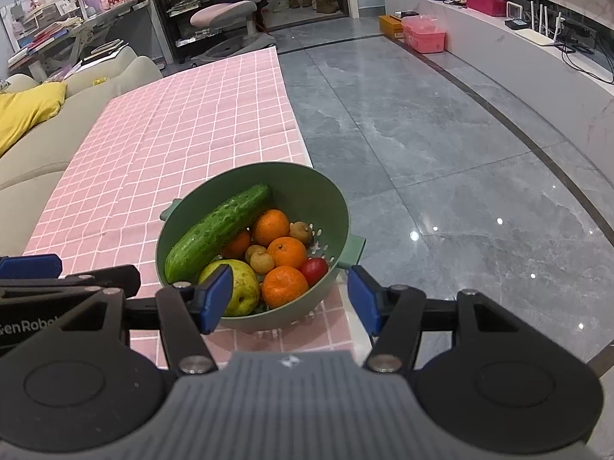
Is the cucumber under 8 cm wide? Answer yes or no. yes
The small red tomato seen at x=313, y=269 doesn't move. Which way, right or left, does the cucumber need to travel in the image to reach it? right
How should the yellow-green fruit seen at x=247, y=288 be displaced, using the camera's left/right, up/down and forward/back directions, so that it sits where the small red tomato seen at x=313, y=269 is? [cm] Count right and up and forward as positive. (6.5, 1.2, 3.1)
As the camera sees it, how much left or right, up or down, and forward or back does the small orange seen at x=282, y=284 need to travel to get to the cucumber seen at x=204, y=242? [cm] Count right and up and forward as positive. (-7.8, 3.9, 0.7)
